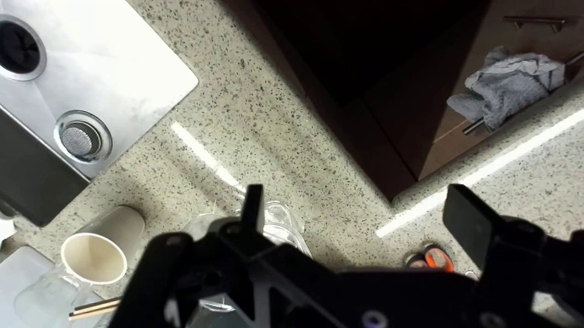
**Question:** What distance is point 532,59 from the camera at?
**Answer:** Estimated at 505 mm.

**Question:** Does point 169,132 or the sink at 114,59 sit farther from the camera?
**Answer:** The sink at 114,59 lies farther out.

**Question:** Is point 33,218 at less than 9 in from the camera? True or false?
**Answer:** false

